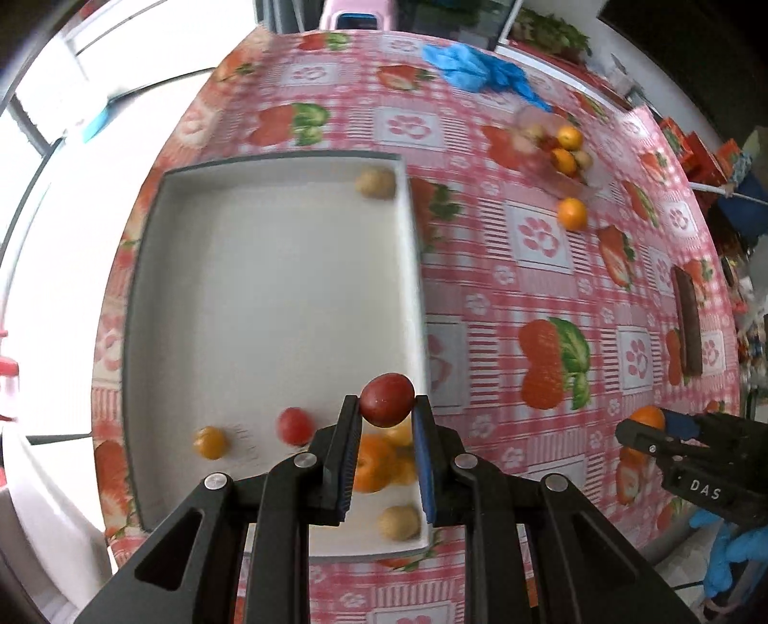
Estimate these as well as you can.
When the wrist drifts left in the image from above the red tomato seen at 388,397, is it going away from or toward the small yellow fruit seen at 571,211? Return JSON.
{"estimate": "away from"}
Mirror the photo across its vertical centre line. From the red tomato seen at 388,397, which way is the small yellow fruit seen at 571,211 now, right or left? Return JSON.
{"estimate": "left"}
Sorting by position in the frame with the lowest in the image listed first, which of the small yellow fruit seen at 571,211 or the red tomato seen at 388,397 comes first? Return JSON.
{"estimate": "the red tomato"}
